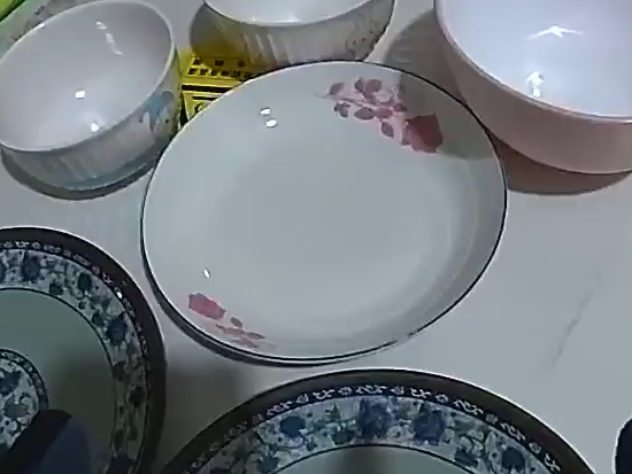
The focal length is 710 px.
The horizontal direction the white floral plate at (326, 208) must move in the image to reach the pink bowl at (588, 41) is right.
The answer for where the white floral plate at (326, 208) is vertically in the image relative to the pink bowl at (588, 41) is down.
